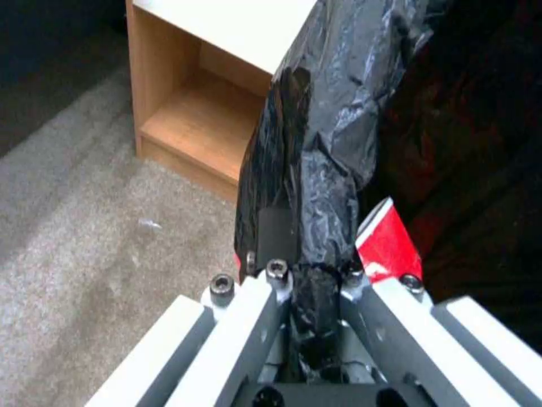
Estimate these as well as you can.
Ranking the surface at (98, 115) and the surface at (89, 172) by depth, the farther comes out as the surface at (98, 115).
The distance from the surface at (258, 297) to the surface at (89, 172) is 67 cm.
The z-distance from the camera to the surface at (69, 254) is 51 cm.
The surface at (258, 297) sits 8 cm from the camera.
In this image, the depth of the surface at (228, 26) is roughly 45 cm.
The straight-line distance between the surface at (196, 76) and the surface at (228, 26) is 38 cm.
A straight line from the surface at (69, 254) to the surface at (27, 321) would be 10 cm long.
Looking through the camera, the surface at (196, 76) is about 79 cm away.
